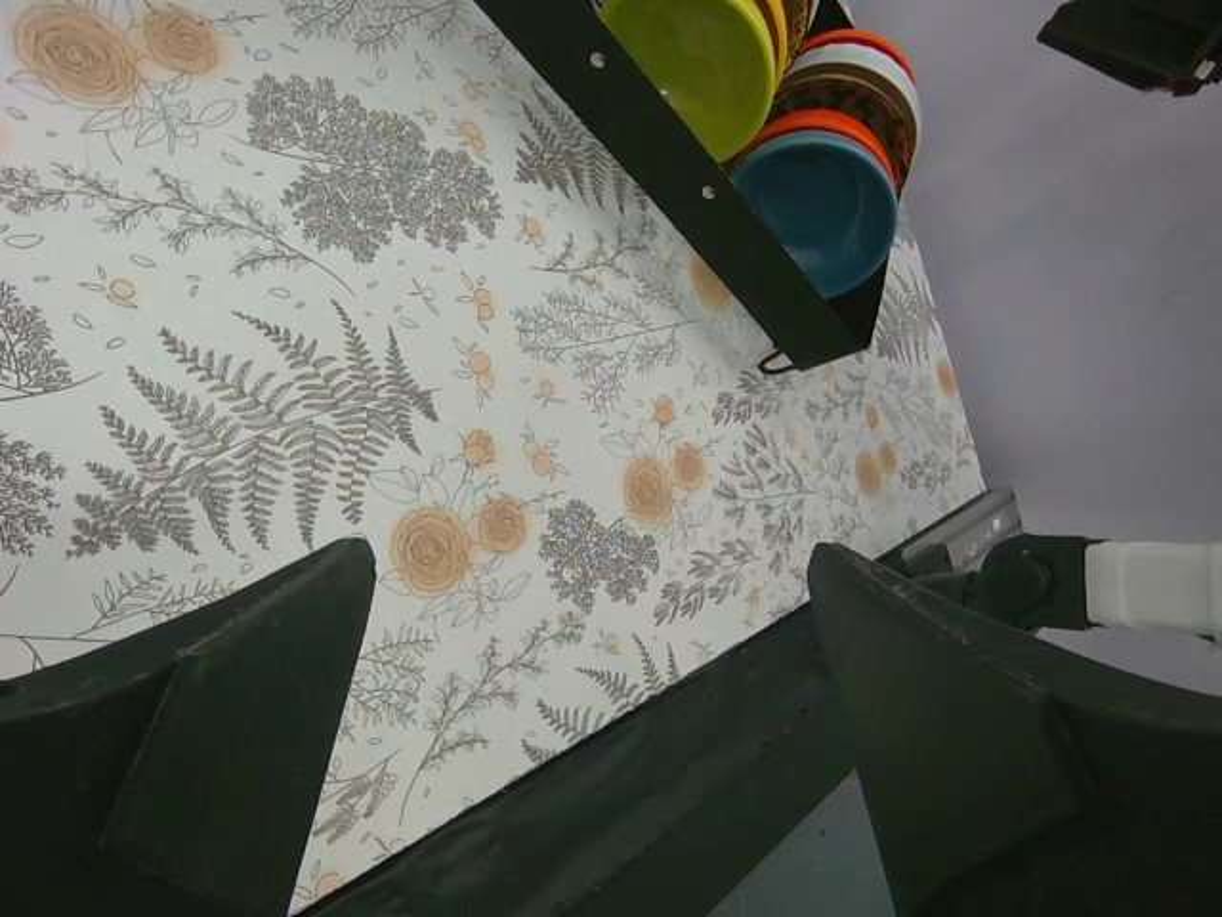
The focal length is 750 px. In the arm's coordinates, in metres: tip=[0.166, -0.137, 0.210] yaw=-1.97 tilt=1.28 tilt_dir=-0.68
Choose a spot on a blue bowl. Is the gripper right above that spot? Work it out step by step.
Blue bowl: pixel (816, 186)
Spot straight below the gripper: (256, 620)
Gap right in the picture ≈ 0.272 m
Gap up in the picture ≈ 0.281 m
Picture right, in the arm's axes = (cos(yaw), sin(yaw)) = (cos(-1.97), sin(-1.97)) = (-0.389, -0.921)
Picture up, in the arm's axes = (-sin(yaw), cos(yaw)) = (0.921, -0.389)
Move = gap right × picture right + gap up × picture up = 0.272 × (-0.389, -0.921) + 0.281 × (0.921, -0.389) = (0.153, -0.360) m
Target = tip + move = (0.166, -0.137) + (0.153, -0.360) = (0.319, -0.497) m
Length of the move = √(0.153² + (-0.360)²) = 0.391 m
Lined up (within 0.02 m)? 0.391 ≥ 0.02, so no
